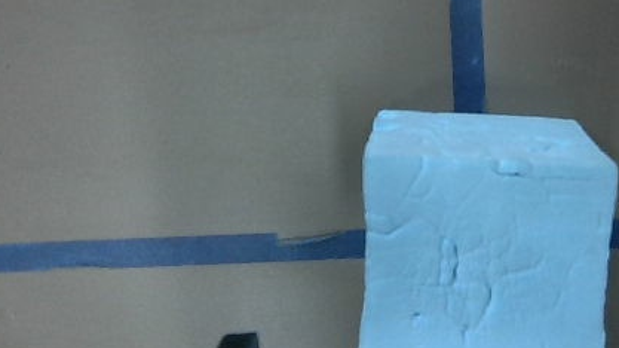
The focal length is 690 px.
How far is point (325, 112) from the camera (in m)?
0.216
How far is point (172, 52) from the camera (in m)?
0.215
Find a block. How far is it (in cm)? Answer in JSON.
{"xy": [489, 207], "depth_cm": 15.8}
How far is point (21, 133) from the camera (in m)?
0.221
